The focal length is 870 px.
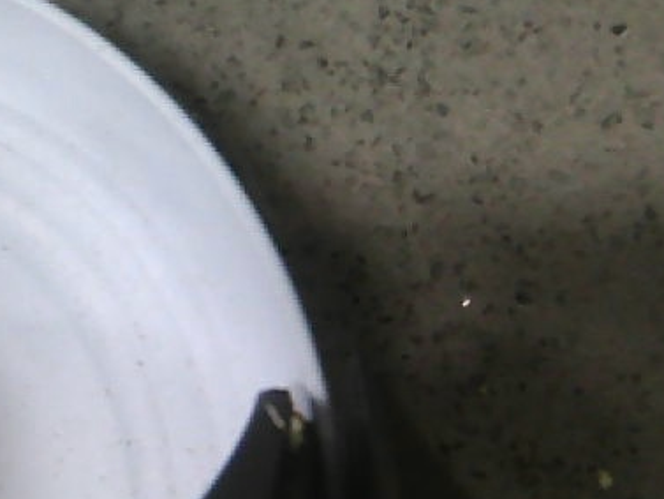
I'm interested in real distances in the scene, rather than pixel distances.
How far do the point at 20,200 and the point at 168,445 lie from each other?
0.052 metres

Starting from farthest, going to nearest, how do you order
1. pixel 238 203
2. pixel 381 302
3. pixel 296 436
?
pixel 381 302
pixel 238 203
pixel 296 436

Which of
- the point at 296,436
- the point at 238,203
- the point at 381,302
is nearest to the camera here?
the point at 296,436

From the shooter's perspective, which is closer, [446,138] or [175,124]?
[175,124]

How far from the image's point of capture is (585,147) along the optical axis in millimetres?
160

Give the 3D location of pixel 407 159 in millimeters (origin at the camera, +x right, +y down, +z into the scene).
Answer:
(14, -17, 162)

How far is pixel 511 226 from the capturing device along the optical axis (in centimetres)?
15.7

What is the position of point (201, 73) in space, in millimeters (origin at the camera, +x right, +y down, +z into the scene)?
(-26, -35, 170)

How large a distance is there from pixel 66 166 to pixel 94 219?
0.011m

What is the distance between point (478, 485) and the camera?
5.74 inches

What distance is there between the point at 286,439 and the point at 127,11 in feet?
0.358

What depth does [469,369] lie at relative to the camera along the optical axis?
0.495 feet

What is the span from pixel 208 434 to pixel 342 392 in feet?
0.079

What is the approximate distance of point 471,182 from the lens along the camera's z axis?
6.29 inches

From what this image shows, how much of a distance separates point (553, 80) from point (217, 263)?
0.241 feet

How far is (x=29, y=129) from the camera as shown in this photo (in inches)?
6.05

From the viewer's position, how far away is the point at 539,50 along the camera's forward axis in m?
0.166

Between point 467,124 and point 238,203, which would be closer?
point 238,203

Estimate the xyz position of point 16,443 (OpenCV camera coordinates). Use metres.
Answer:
(-0.054, 0.033, 0.149)

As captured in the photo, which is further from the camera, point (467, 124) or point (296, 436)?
point (467, 124)

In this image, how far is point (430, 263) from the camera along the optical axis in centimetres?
15.6

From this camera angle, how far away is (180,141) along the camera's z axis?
0.451 ft
